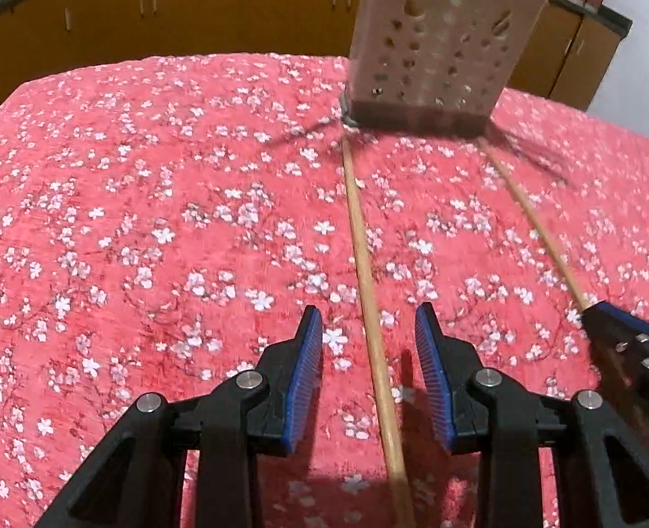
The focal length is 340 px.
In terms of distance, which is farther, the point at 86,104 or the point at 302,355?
the point at 86,104

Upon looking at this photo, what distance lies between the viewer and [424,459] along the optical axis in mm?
125

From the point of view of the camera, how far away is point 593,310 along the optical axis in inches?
6.28

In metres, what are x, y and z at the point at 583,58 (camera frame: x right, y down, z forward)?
(1.345, -1.066, 1.169)

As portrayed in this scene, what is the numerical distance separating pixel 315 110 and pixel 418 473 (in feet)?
0.87

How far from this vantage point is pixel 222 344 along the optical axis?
0.487 ft

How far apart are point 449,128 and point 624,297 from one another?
0.665ft

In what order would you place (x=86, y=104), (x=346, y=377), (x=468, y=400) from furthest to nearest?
(x=86, y=104)
(x=346, y=377)
(x=468, y=400)

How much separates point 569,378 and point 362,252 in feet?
0.45

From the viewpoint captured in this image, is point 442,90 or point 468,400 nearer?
point 468,400

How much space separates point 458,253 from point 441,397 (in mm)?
129

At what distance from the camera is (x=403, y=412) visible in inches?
5.40

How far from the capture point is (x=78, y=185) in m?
0.19

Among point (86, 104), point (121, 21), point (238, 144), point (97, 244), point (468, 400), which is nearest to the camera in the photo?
point (468, 400)

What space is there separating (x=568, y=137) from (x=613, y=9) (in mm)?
1956

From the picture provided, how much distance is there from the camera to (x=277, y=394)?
0.08 metres

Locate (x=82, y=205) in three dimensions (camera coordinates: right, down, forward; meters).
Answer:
(-0.162, -0.032, 0.184)

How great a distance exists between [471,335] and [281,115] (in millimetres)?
215

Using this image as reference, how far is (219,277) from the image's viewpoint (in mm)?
168

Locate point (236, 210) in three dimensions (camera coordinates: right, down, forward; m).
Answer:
(-0.052, -0.030, 0.195)

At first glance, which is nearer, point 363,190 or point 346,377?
point 346,377

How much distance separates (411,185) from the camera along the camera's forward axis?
0.22 metres

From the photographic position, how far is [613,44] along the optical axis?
1.07 metres
